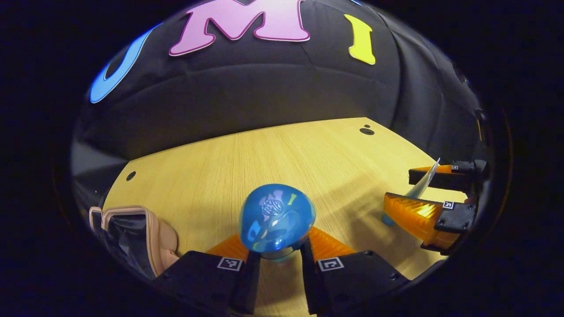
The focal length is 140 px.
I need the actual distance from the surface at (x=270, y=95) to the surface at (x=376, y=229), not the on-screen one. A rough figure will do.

43 centimetres.

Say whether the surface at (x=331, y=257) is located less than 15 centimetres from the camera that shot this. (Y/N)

Y.

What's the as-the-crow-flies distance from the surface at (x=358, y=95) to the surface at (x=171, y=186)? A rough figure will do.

68 centimetres.

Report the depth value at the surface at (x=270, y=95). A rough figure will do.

36 centimetres.

